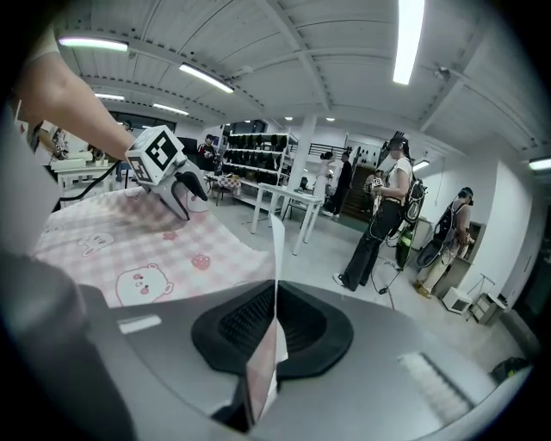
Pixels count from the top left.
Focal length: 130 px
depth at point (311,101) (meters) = 2.24
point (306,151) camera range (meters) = 2.70
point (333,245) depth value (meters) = 2.10
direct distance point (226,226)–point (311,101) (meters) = 3.12
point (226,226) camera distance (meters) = 1.93
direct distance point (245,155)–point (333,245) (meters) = 2.82
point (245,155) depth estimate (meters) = 2.99
